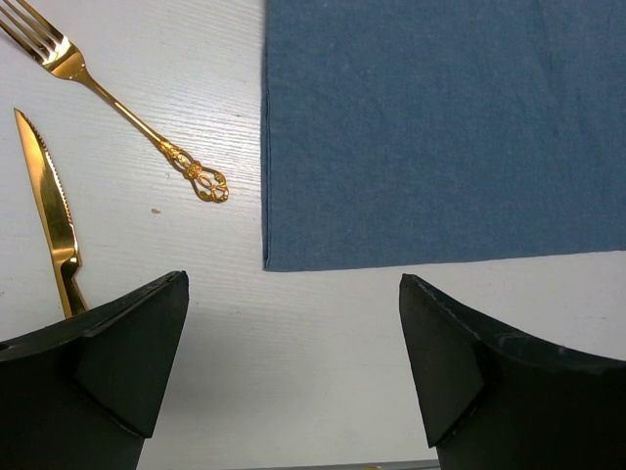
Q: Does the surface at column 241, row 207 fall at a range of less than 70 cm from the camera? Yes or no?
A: yes
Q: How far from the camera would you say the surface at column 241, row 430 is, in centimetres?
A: 32.3 cm
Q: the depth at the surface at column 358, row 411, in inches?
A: 14.0 in
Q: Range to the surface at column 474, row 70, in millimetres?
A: 376 mm
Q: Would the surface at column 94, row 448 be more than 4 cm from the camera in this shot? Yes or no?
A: yes
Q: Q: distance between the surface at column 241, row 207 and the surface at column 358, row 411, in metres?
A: 0.216 m
